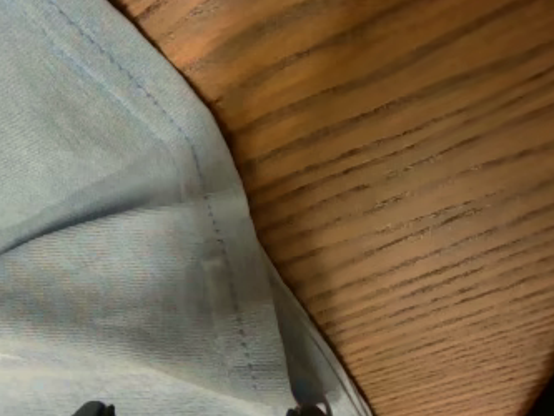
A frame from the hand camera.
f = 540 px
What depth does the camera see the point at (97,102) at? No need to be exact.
It's 0.13 metres away.
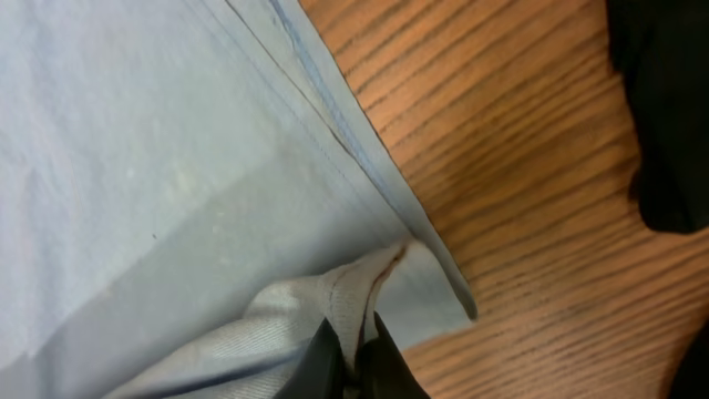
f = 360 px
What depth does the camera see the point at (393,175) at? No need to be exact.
It's 0.17 metres away.
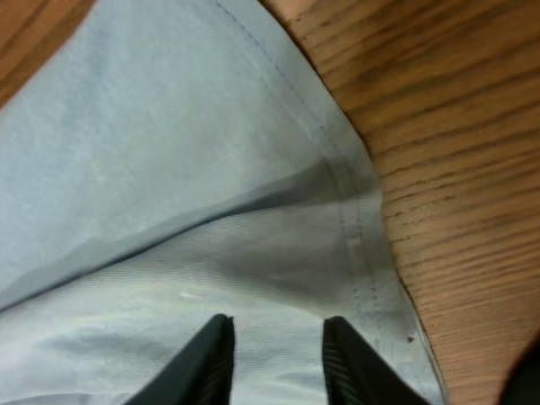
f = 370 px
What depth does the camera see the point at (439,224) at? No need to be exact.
It's 0.14 metres away.
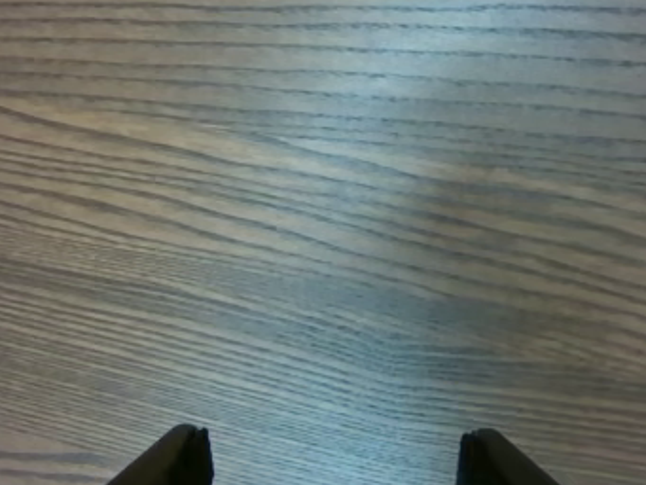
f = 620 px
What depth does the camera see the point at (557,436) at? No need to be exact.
It's 0.25 metres away.
